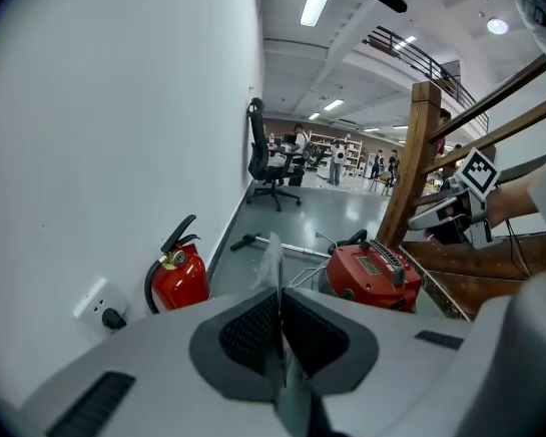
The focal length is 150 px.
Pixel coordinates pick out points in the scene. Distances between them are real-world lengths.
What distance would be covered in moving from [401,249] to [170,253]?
4.557 feet

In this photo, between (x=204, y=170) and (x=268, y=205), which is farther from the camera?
(x=268, y=205)

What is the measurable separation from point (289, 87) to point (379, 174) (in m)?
4.01

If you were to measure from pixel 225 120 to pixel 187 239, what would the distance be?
0.80 meters

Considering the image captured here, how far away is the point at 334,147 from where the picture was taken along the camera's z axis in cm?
422.7

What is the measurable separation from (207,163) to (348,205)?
198.8cm

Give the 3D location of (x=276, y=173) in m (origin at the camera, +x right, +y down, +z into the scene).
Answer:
(0.030, -0.466, 1.534)

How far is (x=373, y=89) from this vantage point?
263.2cm

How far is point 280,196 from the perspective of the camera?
209.5 centimetres

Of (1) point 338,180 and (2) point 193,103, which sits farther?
(1) point 338,180

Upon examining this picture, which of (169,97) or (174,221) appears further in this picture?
(174,221)

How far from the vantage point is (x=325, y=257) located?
0.91 meters

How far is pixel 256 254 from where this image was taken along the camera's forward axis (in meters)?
0.96

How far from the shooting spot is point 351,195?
2.62m

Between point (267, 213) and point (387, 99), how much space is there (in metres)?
4.51

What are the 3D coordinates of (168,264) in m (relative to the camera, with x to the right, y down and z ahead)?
(-0.220, 0.097, 0.278)

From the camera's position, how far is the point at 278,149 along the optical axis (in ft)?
6.14

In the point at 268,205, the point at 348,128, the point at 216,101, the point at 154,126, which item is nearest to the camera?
the point at 154,126

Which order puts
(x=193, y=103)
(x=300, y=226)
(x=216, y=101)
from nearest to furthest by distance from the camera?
(x=193, y=103), (x=216, y=101), (x=300, y=226)

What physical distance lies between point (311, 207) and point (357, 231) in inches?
25.00

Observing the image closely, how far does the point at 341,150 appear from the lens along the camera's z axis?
13.498 ft

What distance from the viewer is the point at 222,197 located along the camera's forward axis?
0.93 meters

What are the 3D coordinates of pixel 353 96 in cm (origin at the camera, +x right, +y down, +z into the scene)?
(229.8, -353.7, 331.4)
